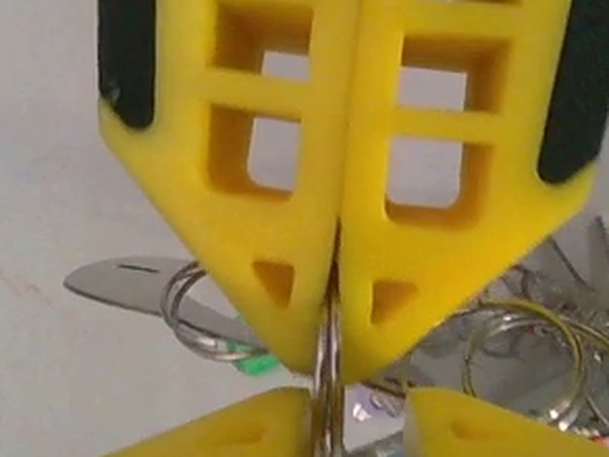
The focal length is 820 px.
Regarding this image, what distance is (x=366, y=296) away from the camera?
0.292 ft

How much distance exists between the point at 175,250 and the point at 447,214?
9.18 inches

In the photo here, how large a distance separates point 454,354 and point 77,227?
0.524ft

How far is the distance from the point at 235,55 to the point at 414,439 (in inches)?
1.71

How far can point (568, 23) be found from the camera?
7.4cm

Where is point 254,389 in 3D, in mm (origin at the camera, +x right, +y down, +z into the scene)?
(-17, 55, 296)

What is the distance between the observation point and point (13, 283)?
34.1cm

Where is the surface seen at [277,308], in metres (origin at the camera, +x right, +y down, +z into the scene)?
(-0.003, 0.008, 0.091)

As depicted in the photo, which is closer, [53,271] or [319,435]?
[319,435]

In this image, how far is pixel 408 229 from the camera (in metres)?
0.085

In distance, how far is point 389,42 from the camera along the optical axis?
0.252 feet

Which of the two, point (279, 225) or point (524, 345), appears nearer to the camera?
point (279, 225)

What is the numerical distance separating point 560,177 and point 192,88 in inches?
1.50

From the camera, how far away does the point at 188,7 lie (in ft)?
0.258

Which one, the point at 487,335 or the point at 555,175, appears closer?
the point at 555,175

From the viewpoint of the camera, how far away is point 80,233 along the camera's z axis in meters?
0.330

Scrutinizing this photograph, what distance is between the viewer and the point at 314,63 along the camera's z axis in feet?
0.260
